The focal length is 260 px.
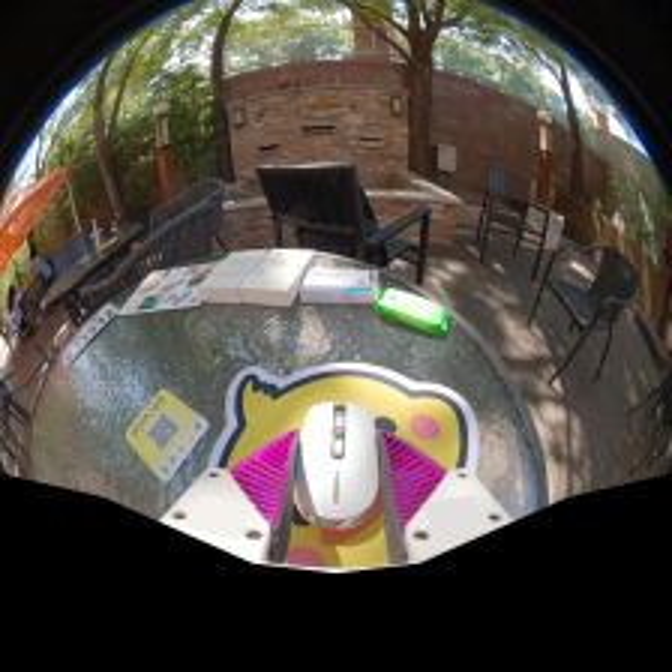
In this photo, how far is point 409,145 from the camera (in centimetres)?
297.3

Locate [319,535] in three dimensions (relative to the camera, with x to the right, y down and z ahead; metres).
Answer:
(-0.013, 0.149, 0.152)

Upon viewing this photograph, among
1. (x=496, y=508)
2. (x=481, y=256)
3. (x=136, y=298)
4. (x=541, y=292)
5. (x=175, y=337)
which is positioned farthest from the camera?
(x=481, y=256)

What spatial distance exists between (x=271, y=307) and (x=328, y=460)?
27.0 cm

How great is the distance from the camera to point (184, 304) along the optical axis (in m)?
0.380

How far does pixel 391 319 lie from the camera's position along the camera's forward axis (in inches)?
13.02

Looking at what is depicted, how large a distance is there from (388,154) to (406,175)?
600 mm

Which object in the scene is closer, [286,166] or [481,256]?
[286,166]

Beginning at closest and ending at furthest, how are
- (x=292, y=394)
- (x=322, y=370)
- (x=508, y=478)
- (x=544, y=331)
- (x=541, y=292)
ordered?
(x=508, y=478) < (x=292, y=394) < (x=322, y=370) < (x=541, y=292) < (x=544, y=331)

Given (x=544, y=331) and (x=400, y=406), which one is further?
(x=544, y=331)

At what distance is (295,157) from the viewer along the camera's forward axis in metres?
3.128

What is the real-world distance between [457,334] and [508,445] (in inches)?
6.09

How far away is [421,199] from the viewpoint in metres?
1.945

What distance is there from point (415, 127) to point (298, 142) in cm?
169.2

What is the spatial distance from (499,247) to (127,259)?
3.002 metres

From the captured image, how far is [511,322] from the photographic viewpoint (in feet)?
4.684

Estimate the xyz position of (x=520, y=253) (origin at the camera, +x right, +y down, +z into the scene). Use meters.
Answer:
(1.997, -0.886, 2.221)

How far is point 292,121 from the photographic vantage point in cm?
271.3

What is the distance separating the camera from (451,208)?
2009 mm

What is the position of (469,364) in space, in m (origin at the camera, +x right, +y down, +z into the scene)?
(0.150, 0.033, 0.269)

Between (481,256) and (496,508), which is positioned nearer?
(496,508)

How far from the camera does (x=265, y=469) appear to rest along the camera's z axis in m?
0.104

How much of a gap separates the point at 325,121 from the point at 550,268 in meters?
3.390
